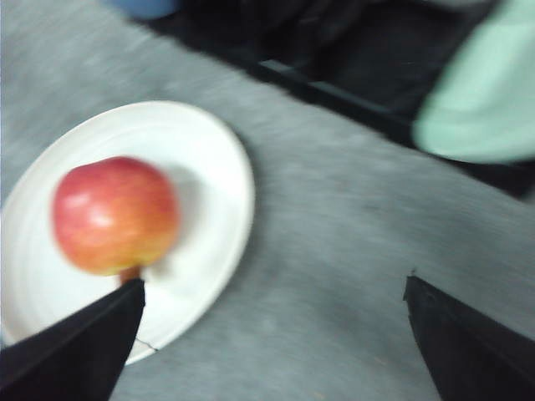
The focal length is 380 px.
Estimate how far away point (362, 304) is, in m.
0.23
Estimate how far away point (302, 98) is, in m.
0.30
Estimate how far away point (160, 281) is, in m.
0.27
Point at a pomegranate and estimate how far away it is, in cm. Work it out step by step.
Pixel: (115, 213)
Edges: (100, 161), (129, 268)
Apparent span = √((129 − 100)² + (268 − 161)²) = 111 px
True span ≈ 6.8 cm
Distance = focal length × true span ÷ apparent span = 380 × 6.8 ÷ 111 = 23.3 cm
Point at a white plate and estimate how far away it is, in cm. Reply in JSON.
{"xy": [210, 167], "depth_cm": 29.0}
